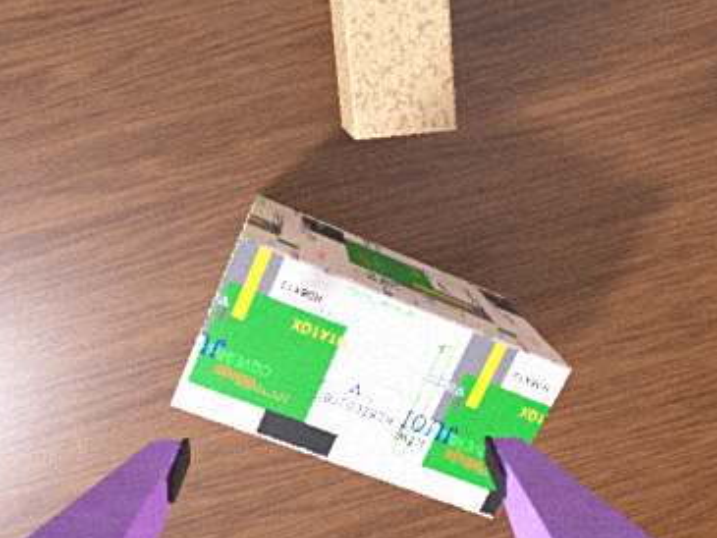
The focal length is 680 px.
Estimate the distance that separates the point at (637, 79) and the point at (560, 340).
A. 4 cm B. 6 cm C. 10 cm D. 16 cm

C

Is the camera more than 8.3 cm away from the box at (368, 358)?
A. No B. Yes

B

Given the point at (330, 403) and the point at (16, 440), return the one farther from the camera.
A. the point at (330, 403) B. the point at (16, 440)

B

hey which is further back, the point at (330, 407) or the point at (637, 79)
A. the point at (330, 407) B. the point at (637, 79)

B

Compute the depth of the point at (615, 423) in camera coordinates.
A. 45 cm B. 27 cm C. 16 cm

B

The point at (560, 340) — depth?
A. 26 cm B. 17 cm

A

